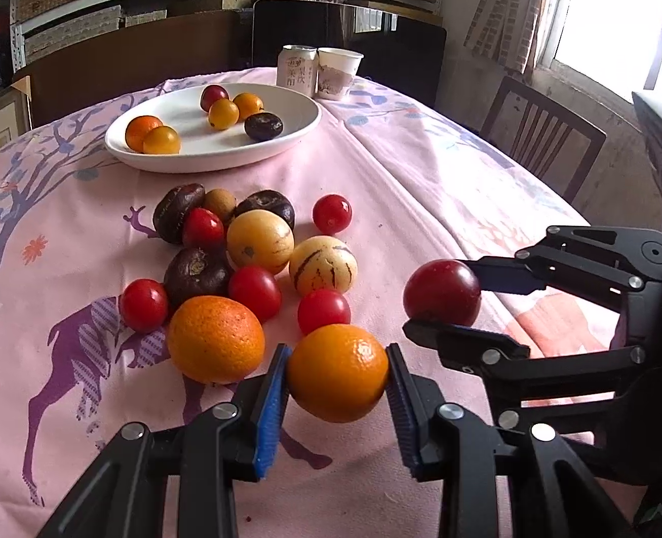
[INFO] pixel (524,398) camera distance (mm): 91
[INFO] extra depth of pixel (513,192) over pixel (181,199) (mm): 147
[INFO] viewer distance to pixel (130,373) (mm): 139
[INFO] camera range to pixel (466,218) (mm): 273
[INFO] greater camera distance (pixel (235,140), pixel (391,422)): pixel (235,140)
